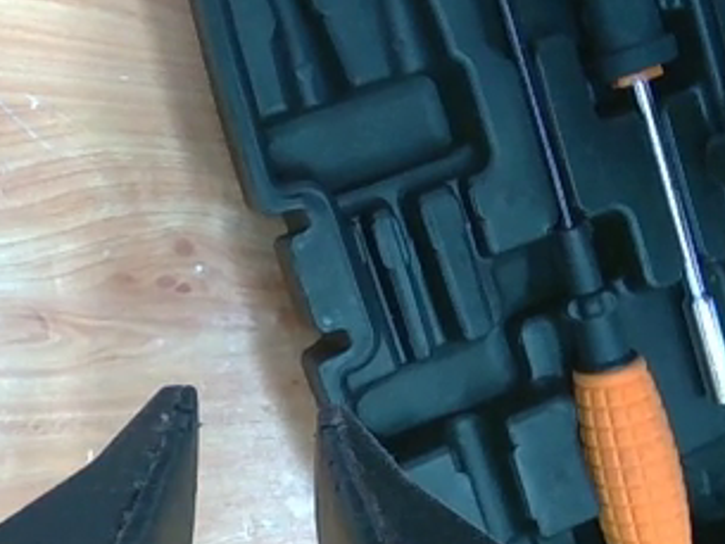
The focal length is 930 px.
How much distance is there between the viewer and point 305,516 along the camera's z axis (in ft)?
0.90

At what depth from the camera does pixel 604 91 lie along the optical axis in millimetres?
275

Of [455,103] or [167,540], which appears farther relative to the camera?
[455,103]

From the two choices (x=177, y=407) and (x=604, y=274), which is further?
(x=604, y=274)

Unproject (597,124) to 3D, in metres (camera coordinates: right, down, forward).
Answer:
(0.066, -0.041, 0.272)

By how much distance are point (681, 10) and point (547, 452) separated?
0.429 ft

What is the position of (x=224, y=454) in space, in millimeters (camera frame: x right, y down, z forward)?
(-40, 53, 264)

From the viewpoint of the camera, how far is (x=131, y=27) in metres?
0.25

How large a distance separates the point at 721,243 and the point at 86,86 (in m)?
0.19

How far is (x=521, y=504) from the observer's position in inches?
10.69

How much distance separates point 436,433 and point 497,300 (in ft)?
0.14

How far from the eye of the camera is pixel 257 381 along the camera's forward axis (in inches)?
10.50

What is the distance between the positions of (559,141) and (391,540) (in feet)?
0.65

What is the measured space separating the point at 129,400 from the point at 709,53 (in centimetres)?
19.2

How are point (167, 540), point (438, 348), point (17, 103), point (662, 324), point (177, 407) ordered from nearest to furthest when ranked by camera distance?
point (167, 540)
point (177, 407)
point (17, 103)
point (438, 348)
point (662, 324)

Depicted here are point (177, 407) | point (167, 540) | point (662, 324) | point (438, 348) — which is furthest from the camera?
point (662, 324)

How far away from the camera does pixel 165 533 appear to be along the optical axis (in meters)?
0.10

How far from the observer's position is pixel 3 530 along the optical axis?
0.09 metres

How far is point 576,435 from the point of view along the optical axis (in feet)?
0.90

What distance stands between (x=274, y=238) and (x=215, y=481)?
0.236 ft

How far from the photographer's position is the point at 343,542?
97 millimetres

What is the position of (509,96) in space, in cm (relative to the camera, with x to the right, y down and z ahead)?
(4.0, -4.8, 26.3)
